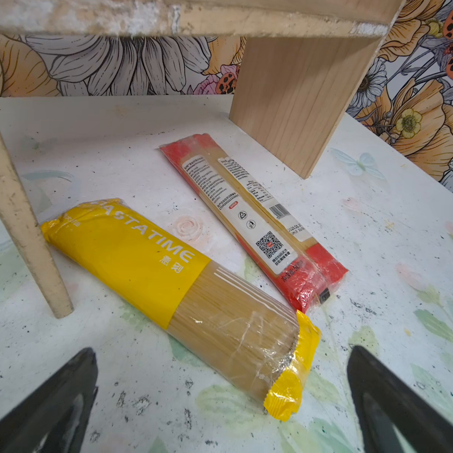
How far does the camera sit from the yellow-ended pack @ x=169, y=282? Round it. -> 23 cm.
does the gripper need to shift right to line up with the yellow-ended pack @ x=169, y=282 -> No.
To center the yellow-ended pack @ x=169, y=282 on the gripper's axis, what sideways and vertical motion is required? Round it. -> Left 5 cm, down 6 cm.
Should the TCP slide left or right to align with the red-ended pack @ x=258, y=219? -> Right.
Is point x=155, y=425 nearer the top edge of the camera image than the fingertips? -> No.
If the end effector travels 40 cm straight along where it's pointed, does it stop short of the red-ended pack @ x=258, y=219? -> No.
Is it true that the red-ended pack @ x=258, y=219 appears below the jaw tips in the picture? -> No.
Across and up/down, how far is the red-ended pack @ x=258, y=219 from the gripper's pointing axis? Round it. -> Right 5 cm, down 5 cm.
